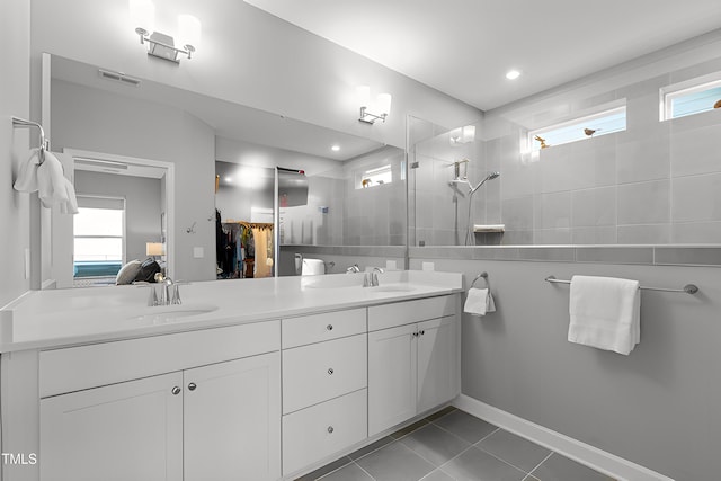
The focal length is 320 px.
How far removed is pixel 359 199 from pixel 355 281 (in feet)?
2.03

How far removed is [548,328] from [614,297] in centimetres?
42

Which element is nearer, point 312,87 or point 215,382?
point 215,382

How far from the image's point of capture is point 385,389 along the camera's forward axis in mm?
1846

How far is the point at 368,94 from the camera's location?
2.47 metres

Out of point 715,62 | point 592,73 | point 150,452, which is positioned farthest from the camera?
point 592,73

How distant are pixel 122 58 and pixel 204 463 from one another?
1.82 m

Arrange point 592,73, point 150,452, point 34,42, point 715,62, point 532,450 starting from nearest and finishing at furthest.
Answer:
point 150,452 → point 34,42 → point 532,450 → point 715,62 → point 592,73

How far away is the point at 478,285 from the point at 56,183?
223cm

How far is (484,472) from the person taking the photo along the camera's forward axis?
1652mm

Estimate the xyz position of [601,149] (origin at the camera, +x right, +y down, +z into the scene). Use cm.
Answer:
(191, -73, 258)

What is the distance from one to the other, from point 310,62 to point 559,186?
2252 millimetres

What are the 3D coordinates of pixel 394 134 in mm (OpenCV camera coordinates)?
(286, -881, 2703)

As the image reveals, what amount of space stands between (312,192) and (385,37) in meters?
1.21

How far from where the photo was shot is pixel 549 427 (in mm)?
1869

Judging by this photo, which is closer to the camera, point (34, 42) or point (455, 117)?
point (34, 42)

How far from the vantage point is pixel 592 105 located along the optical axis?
267 centimetres

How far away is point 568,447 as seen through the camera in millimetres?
1778

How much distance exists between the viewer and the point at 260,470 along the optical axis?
1.38m

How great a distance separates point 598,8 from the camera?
201 cm

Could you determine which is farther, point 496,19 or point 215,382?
point 496,19

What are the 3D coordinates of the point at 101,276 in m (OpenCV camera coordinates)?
(-1.17, 0.16, 1.47)

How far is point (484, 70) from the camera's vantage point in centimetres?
273
